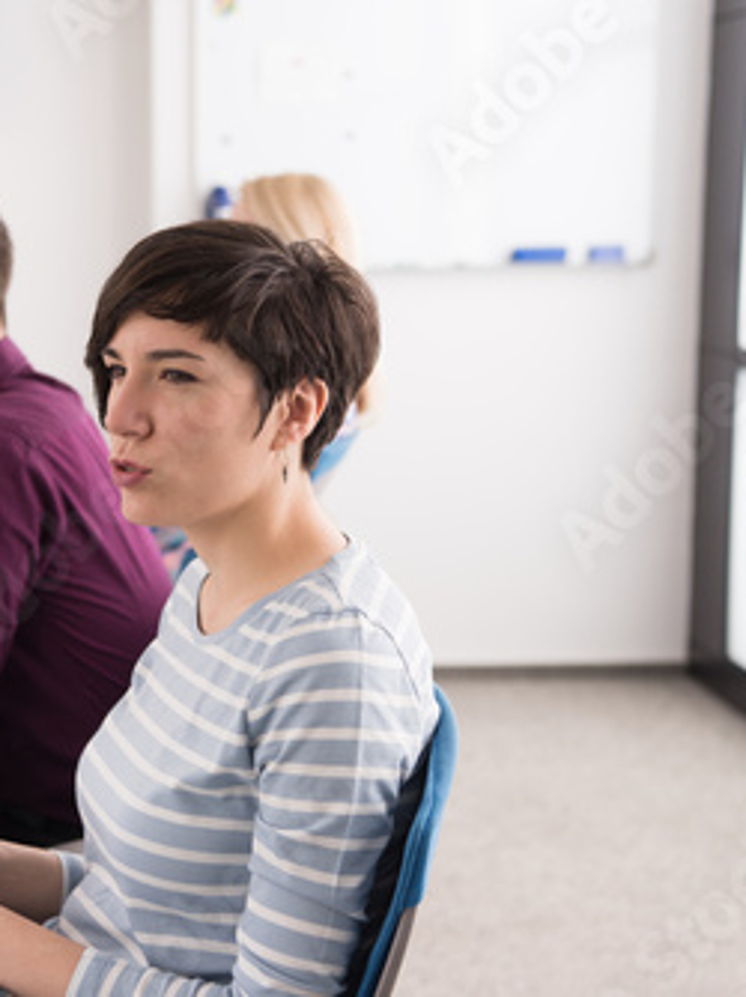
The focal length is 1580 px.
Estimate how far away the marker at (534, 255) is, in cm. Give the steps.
Opposite edges: (510, 254), (566, 254)
Physical size parallel to the image plane ≈ 15.9 cm
Size in the image = 566 - 510 = 56 px
Depth = focal length * physical size / size in the image = 1580 * 15.9 / 56 = 448.6 cm
